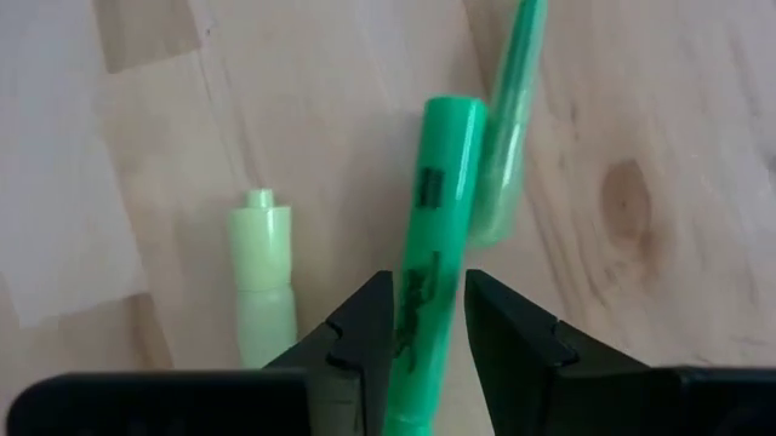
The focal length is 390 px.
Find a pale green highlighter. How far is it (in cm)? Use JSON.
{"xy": [261, 273], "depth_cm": 10.7}
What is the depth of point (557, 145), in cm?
12.4
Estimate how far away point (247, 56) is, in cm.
12.3
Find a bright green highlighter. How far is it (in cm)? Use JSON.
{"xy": [437, 206], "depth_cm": 10.8}
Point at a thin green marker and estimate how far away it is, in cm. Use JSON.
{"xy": [509, 110], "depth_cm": 11.6}
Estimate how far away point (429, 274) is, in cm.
10.6
